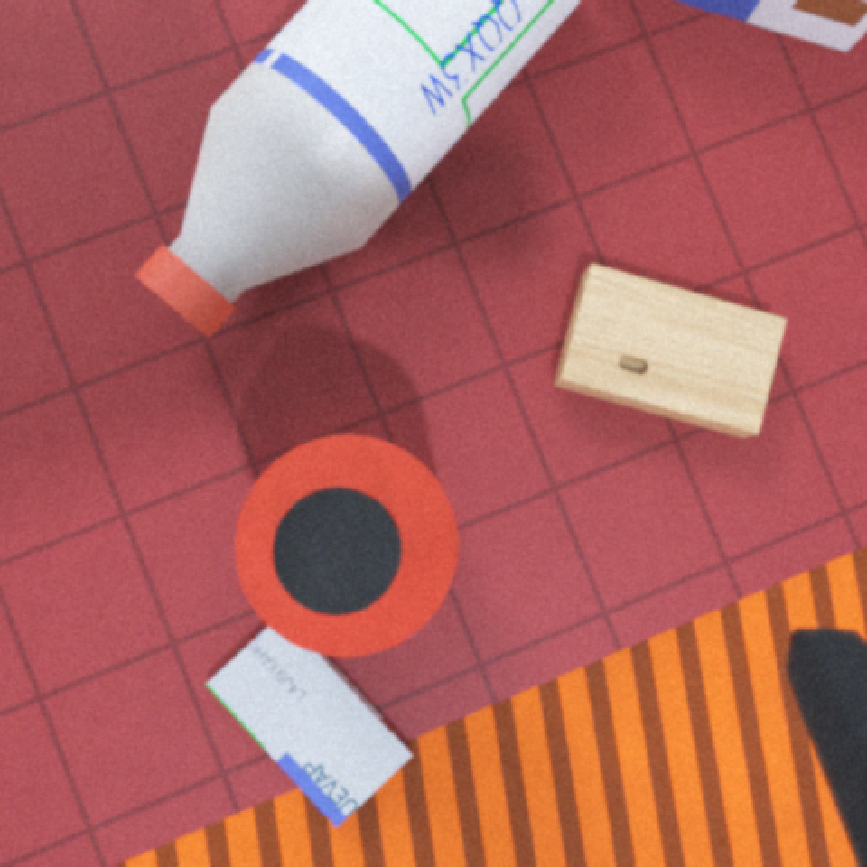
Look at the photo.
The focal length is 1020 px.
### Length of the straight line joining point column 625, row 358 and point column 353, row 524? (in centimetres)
15.0 cm

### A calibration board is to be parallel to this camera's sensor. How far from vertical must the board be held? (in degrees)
86°

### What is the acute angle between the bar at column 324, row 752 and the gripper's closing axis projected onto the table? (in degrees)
47°

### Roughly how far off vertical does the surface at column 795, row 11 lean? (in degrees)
0°

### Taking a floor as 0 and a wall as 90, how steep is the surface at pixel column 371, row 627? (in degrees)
55°

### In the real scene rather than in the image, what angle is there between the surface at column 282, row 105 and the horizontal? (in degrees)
12°

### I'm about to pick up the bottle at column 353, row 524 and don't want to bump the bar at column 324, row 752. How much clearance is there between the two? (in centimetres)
0.7 cm

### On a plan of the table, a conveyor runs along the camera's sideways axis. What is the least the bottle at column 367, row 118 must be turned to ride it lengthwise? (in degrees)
49°

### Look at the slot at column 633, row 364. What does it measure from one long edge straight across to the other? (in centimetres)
0.5 cm

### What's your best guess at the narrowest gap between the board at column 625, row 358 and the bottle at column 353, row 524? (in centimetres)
5.7 cm

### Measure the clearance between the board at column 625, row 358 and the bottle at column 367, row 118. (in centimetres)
6.2 cm

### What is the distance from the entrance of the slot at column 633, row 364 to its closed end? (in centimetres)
0.5 cm

